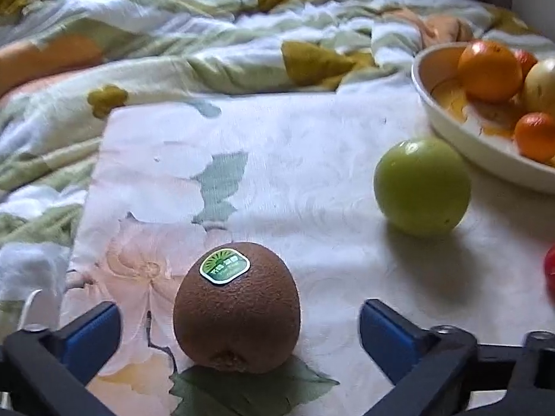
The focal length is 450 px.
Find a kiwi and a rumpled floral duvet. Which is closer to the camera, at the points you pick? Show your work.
Kiwi: pixel (237, 306), depth ≈ 16.5 cm
Rumpled floral duvet: pixel (14, 101), depth ≈ 66.9 cm
Depths: 16.5 < 66.9
Closer: kiwi
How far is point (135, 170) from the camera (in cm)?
28.4
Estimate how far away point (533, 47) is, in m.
0.845
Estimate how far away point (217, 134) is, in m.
0.312
